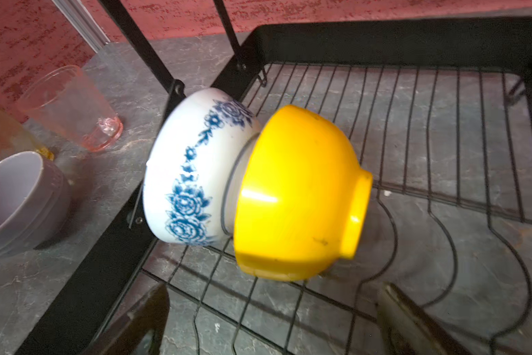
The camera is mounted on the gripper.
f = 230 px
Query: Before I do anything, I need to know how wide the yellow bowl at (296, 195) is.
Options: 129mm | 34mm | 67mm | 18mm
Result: 67mm
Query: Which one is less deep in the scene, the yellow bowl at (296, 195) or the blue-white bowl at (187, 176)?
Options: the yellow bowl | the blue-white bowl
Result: the yellow bowl
